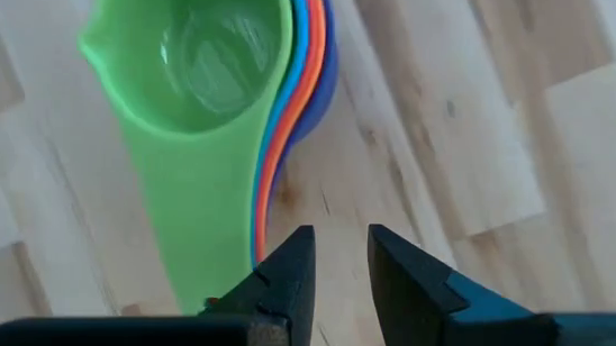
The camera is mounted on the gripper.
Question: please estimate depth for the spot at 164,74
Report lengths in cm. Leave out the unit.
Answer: 13.0

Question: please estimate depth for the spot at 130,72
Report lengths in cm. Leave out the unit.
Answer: 12.2

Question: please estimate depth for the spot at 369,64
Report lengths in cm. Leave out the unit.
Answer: 16.5

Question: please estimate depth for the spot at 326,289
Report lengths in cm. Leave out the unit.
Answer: 17.7

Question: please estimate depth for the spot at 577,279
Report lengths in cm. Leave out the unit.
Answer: 15.5

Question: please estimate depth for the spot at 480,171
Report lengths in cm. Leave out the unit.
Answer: 16.0

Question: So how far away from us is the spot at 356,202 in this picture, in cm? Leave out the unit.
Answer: 17.1

